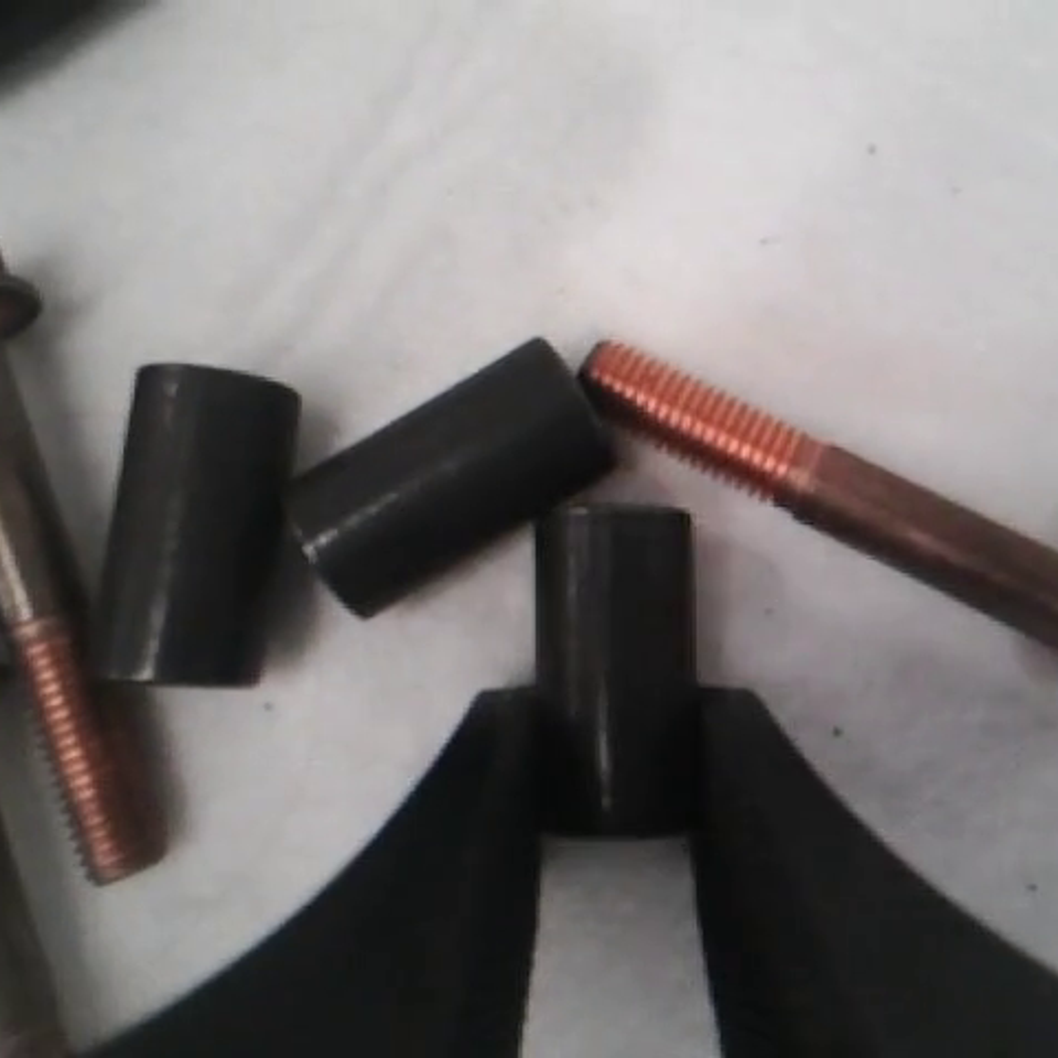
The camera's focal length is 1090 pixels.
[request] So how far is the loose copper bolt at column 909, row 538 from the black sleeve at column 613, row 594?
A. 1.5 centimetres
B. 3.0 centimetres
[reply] B.
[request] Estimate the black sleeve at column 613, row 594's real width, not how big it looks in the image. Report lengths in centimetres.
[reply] 1.6 centimetres
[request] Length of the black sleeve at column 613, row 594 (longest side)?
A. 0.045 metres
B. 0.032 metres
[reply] B.
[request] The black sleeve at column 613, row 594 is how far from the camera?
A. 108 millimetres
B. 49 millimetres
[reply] A.
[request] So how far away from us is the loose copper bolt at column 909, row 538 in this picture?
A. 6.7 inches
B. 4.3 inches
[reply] B.
